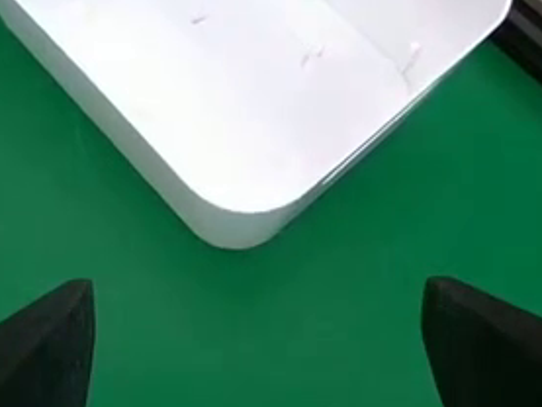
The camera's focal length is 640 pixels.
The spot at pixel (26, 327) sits 3.2 in from the camera.
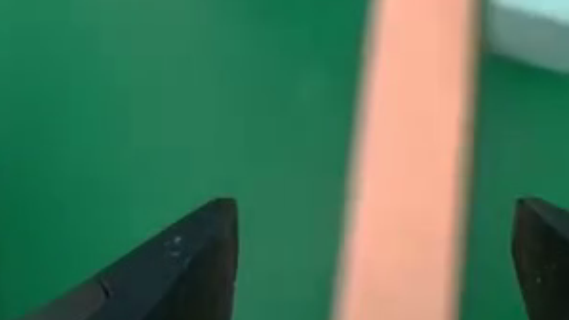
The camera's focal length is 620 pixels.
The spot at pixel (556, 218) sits 3.7 in from the camera.
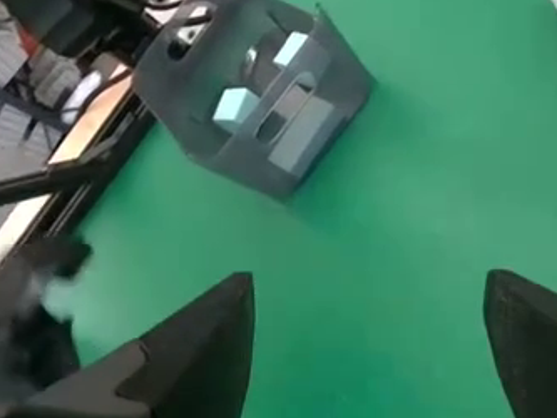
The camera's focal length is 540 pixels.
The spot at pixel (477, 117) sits 13.1 in from the camera.
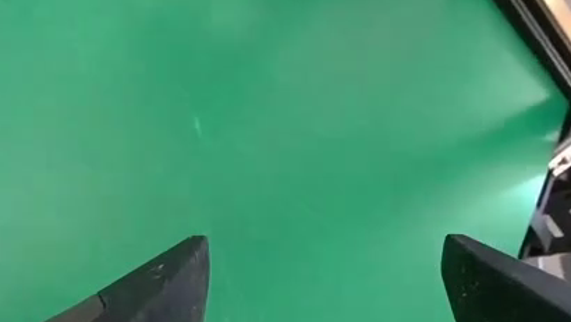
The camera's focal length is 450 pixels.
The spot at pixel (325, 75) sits 14.0 in from the camera.
